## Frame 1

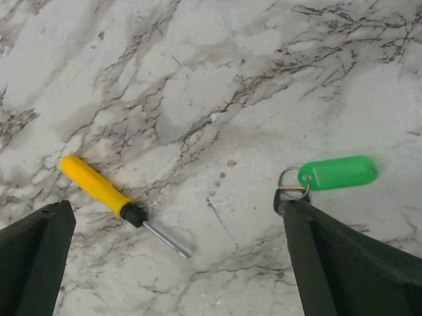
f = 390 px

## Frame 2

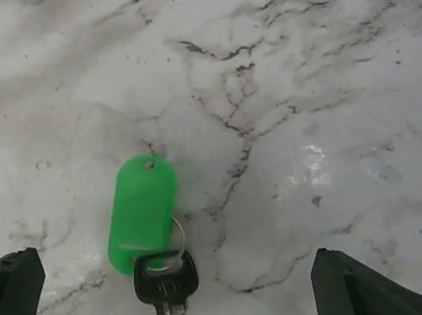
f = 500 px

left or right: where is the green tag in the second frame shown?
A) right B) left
B)
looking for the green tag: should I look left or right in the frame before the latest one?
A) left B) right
B)
